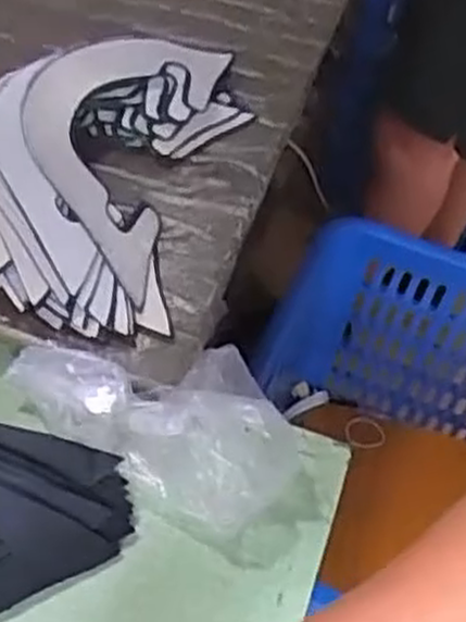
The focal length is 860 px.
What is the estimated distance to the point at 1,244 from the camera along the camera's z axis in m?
0.527

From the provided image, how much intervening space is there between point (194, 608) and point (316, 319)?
1.790ft

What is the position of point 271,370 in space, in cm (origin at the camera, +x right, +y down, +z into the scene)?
(4.7, 7.6, 107.4)

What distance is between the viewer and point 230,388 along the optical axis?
0.545m

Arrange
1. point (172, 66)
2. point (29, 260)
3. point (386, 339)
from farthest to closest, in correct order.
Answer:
point (386, 339) → point (172, 66) → point (29, 260)

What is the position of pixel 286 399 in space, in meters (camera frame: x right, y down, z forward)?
(0.067, 0.115, 1.094)

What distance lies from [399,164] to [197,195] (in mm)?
615

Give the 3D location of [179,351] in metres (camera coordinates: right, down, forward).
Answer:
(-0.034, 0.027, 0.546)

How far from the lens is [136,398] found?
0.524 m

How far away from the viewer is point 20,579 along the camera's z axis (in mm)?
466

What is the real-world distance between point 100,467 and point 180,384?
3.01 inches

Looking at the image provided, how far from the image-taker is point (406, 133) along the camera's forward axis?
113.7cm

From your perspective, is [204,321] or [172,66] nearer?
[204,321]

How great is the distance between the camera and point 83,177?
0.586 meters

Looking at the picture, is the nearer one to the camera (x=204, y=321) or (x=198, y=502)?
(x=198, y=502)

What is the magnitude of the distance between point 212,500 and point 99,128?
0.988 feet

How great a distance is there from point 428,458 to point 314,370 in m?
0.174

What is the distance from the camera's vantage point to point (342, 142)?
158.8 centimetres

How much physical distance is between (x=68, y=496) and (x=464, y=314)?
22.22 inches

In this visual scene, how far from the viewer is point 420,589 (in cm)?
34.4

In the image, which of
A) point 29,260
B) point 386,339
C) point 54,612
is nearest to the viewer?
point 54,612

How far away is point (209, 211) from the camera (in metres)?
0.621

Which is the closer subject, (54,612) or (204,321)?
(54,612)
